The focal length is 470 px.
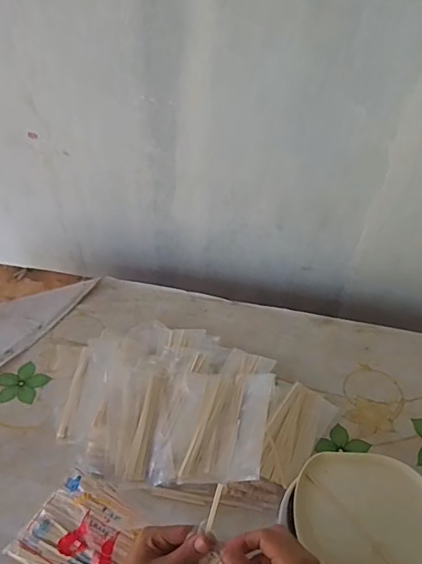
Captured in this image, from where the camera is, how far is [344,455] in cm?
49.6

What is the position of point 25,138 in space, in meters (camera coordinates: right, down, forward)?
(-0.330, -0.239, 0.972)

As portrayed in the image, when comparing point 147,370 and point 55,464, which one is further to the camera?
point 147,370

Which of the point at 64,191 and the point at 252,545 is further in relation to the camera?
the point at 64,191

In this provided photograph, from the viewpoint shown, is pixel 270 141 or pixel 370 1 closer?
pixel 370 1

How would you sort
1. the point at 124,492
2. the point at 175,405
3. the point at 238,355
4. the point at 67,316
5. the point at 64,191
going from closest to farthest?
1. the point at 124,492
2. the point at 175,405
3. the point at 238,355
4. the point at 67,316
5. the point at 64,191

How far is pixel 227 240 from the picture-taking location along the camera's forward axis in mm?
957

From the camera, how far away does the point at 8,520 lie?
511 mm

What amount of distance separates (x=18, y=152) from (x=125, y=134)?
0.228 m

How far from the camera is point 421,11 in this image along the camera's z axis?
673mm

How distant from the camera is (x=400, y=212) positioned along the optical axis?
2.759ft

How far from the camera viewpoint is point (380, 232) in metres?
0.872

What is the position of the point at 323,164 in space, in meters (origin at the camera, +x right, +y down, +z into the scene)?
(0.188, -0.177, 0.828)

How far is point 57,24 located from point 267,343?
1.866 ft

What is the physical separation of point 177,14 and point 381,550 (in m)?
0.750

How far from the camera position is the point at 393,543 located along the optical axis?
16.70 inches

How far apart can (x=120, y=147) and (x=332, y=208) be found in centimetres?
39.0

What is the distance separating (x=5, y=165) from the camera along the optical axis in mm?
1026

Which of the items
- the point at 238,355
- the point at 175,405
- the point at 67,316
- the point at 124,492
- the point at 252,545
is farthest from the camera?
the point at 67,316

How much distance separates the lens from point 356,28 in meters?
0.713

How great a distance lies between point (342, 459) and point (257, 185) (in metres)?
0.530

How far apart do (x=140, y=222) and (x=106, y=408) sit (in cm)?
47.8

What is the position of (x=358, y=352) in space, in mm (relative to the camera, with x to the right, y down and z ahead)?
(225, 110, 695)
